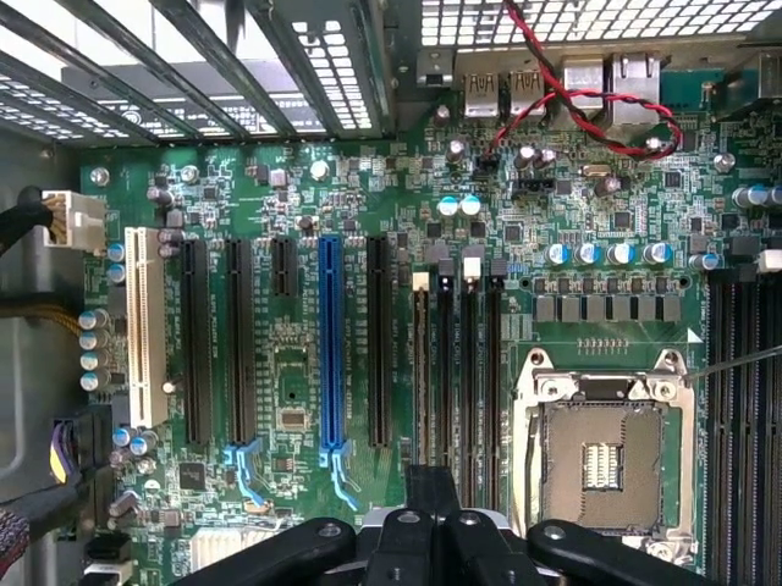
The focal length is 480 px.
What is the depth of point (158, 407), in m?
0.209
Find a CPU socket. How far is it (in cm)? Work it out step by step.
Position in the image: (605, 457)
Endpoints: (514, 454), (693, 457)
Apparent size = sqrt((693 - 514)^2 + (457 - 454)^2) = 179 px
Actual size ≈ 7.7 cm
Depth = focal length * actual size / apparent size = 480 * 7.7 / 179 = 20.6 cm
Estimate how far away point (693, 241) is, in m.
0.200
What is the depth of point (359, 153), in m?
0.210
